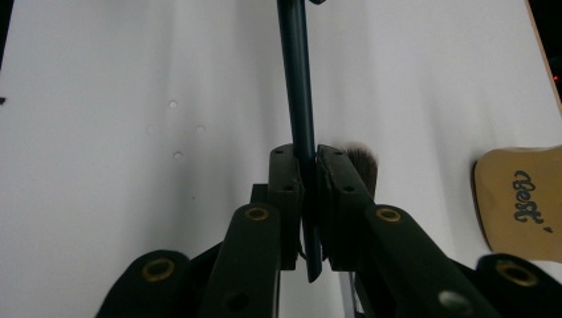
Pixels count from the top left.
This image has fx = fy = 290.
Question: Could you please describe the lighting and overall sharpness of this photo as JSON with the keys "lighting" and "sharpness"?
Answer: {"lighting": "dim", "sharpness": "slightly soft"}

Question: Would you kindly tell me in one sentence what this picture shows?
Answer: A black two-fingered gripper holds a dark, slender rod above a white surface, with a bristled brush partly hidden behind the gripper and a tan object with dark lettering at the right.

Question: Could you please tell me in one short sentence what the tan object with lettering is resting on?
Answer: It is resting on the white surface.

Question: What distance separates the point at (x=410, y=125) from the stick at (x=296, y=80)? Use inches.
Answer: About 5.8 inches, straight-line.

